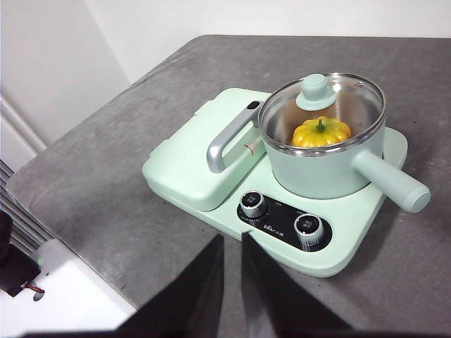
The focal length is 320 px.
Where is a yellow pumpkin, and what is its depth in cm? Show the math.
Pixel: (323, 130)
Edge pixels: (293, 135), (348, 127)
Apparent span = sqrt((348 - 293)^2 + (135 - 127)^2) = 56 px
True span ≈ 7.3 cm
Distance = focal length * true span / apparent span = 320 * 7.3 / 56 = 41.7 cm
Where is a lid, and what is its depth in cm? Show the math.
Pixel: (348, 98)
Edge pixels: (261, 126), (385, 100)
Apparent span = sqrt((385 - 261)^2 + (126 - 100)^2) = 127 px
True span ≈ 15.3 cm
Distance = focal length * true span / apparent span = 320 * 15.3 / 127 = 38.6 cm
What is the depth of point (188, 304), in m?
0.07
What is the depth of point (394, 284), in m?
0.37
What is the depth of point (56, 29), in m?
1.35
